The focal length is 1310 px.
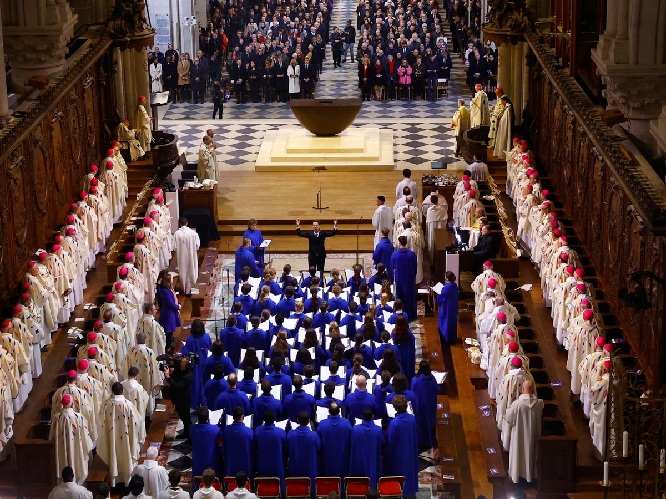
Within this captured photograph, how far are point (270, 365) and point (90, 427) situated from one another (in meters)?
2.33

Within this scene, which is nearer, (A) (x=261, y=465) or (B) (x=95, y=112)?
(A) (x=261, y=465)

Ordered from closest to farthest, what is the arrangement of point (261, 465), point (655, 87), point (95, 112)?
point (261, 465) < point (655, 87) < point (95, 112)

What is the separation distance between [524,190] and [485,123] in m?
5.00

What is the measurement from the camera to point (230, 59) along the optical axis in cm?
3432

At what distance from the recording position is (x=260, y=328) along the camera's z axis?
17.3 m

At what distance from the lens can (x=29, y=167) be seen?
779 inches

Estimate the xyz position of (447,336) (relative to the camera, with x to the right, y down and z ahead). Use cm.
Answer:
(162, 123, 1853)

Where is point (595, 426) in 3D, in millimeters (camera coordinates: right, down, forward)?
(2964, 1993, 14778)

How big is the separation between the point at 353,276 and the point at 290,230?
4.98 m

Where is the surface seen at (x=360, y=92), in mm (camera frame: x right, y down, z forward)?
(724, -4128, 34529)

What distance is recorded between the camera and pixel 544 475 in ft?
47.4

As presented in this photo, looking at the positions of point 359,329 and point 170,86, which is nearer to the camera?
point 359,329

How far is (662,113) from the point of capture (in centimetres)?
1457

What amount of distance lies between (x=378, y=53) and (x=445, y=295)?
16229 mm

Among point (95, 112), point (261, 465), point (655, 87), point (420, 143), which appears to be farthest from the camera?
point (420, 143)

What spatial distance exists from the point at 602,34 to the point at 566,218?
3.28 m

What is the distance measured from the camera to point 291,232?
23.3 metres

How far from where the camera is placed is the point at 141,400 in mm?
15290

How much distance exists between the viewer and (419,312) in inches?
803

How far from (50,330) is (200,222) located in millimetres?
5038

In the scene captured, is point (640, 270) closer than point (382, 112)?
Yes

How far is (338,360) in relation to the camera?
15.4 m
